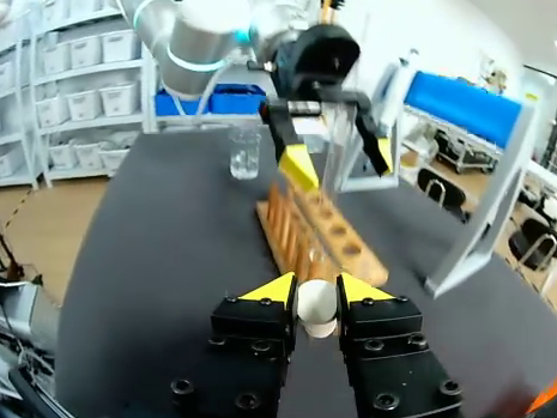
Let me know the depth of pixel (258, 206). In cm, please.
41.6
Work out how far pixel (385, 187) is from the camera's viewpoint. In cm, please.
53.5
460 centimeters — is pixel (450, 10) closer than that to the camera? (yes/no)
Yes.
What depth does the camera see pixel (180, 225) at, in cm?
37.9
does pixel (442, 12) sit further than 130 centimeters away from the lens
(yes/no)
Yes.
